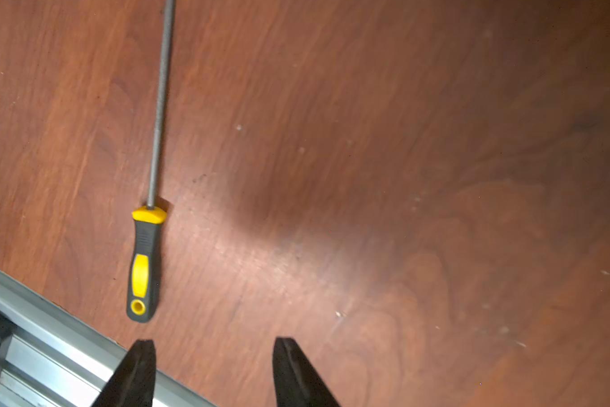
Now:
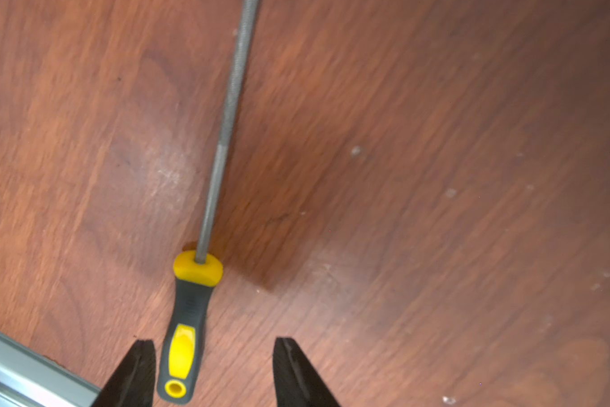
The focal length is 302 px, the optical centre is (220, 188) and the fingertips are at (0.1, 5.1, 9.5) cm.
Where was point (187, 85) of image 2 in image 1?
[136, 97]
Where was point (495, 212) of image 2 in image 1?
[333, 161]
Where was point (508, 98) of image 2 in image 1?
[320, 86]
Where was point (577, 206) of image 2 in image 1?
[382, 152]
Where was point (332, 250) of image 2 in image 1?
[236, 197]
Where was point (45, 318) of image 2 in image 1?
[54, 269]
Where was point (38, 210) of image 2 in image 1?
[50, 187]
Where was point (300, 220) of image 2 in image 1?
[213, 177]
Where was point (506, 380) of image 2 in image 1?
[377, 292]
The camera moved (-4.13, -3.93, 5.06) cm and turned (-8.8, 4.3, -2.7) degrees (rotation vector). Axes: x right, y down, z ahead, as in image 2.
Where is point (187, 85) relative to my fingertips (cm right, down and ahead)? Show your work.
In image 1: (136, 97)
Lens distortion: small
With the camera's turn undone = (136, 97) rotated by (8.8, -4.3, 2.7) degrees = (111, 36)
Parallax in x = 111 - 187 = -76 px
Pixels from centre = 111 - 220 = -109 px
Depth = (focal length * move right - pixels from centre * move ahead) / parallax = (302 * (-4.13) - (-109) * 5.06) / (-76) = (-1247.26 - (-551.54)) / (-76) = -695.72 / (-76) = 9.2 cm
Right of the camera ≈ -1.0 cm
Down from the camera ≈ -2.9 cm
From the fingertips = (right, down, depth) - fingertips = (-1.0, -2.9, 9.2) - (0.1, 5.1, 9.5) = (-1.1, -8.0, -0.3) cm
Between the fingers? no
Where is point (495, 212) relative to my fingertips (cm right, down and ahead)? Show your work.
In image 1: (333, 161)
Lens distortion: small
With the camera's turn undone = (333, 161) rotated by (8.8, -4.3, 2.7) degrees = (312, 119)
Parallax in x = 312 - 495 = -183 px
Pixels from centre = 312 - 220 = 92 px
Depth = (focal length * move right - pixels from centre * move ahead) / parallax = (302 * (-4.13) - 92 * 5.06) / (-183) = (-1247.26 - 465.52) / (-183) = -1712.78 / (-183) = 9.4 cm
Right of the camera = (x - centre x) * depth / focal length = (495 - 220) * 9.4 / 302 = 8.6 cm
Down from the camera = (y - centre y) * depth / focal length = (212 - 188) * 9.4 / 302 = 0.7 cm
From the fingertips = (right, down, depth) - fingertips = (8.6, 0.7, 9.4) - (0.1, 5.1, 9.5) = (8.5, -4.4, -0.1) cm
Between the fingers? no
